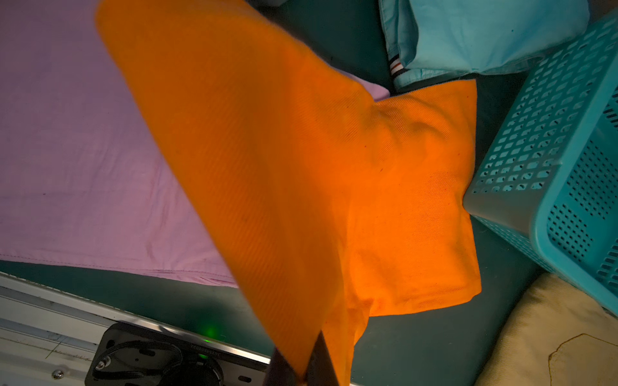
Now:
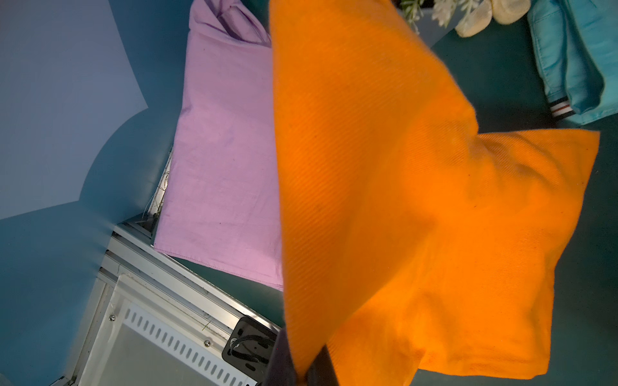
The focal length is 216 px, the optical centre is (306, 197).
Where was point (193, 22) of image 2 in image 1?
out of view
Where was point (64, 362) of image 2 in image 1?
out of view
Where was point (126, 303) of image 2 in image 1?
out of view
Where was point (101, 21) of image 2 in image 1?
out of view
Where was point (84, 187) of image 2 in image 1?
out of view
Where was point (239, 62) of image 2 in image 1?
out of view
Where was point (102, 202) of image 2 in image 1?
out of view
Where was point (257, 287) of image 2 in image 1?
[130, 280]
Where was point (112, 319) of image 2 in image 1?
out of view
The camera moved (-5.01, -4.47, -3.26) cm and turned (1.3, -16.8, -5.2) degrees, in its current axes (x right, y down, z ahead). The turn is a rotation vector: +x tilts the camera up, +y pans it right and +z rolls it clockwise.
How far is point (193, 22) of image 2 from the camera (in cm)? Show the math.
Same point in image 1: out of view, so can't triangulate
Depth ≈ 23.6 cm
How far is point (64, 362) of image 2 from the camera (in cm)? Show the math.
Same point in image 1: out of view, so can't triangulate
Depth ≈ 33.9 cm
